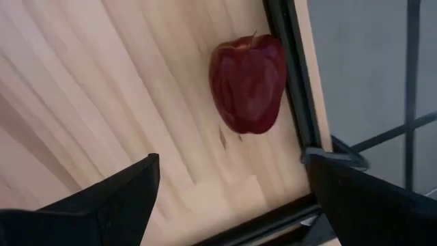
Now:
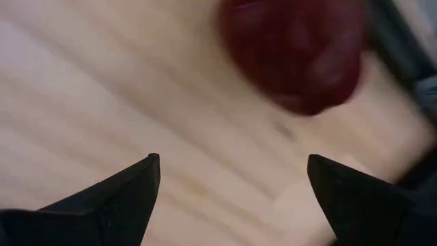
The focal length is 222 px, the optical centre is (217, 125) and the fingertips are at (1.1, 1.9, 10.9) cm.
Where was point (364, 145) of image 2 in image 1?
[266, 174]
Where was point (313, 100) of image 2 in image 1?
[242, 123]
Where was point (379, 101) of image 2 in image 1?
[285, 149]
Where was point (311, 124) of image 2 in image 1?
[239, 142]
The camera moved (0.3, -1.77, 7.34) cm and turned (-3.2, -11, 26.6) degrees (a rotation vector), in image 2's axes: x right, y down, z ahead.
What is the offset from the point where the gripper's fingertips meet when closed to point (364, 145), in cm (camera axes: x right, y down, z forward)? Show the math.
Match in image 1: (266, 174)
Lens distortion: small
Corrected for the turn = (266, 174) rotated by (3.2, 11, -26.6) degrees = (327, 126)
Disparity in x = 327 - 364 = -37 px
Pixels from centre = 327 - 217 = 110 px
Depth = (focal length * move right - pixels from centre * move ahead) / disparity = (222 * 0.3 - 110 * 7.34) / (-37) = (66.6 - 807.4) / (-37) = -740.8 / (-37) = 20.0 cm
Right of the camera: about 13.4 cm
Down from the camera: about 1.9 cm
Offset = (right, down, depth) - fingertips = (13.4, 1.9, 20.0) - (1.1, 1.9, 10.9) = (12.3, 0.0, 9.1) cm
Would closing now pinch that exact spot? no
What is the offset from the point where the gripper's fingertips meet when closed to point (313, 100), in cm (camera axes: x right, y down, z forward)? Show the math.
Match in image 1: (242, 123)
Lens distortion: small
Corrected for the turn = (242, 123) rotated by (3.2, 11, -26.6) degrees = (279, 89)
Disparity in x = 279 - 313 = -34 px
Pixels from centre = 279 - 217 = 62 px
Depth = (focal length * move right - pixels from centre * move ahead) / disparity = (222 * 0.3 - 62 * 7.34) / (-34) = (66.6 - 455.08) / (-34) = -388.48 / (-34) = 11.4 cm
Right of the camera = (x - centre x) * depth / focal length = (313 - 217) * 11.4 / 222 = 4.9 cm
Down from the camera = (y - centre y) * depth / focal length = (100 - 125) * 11.4 / 222 = -1.3 cm
Offset = (right, down, depth) - fingertips = (4.9, -1.3, 11.4) - (1.1, 1.9, 10.9) = (3.8, -3.2, 0.5) cm
Would closing now pinch that exact spot? no
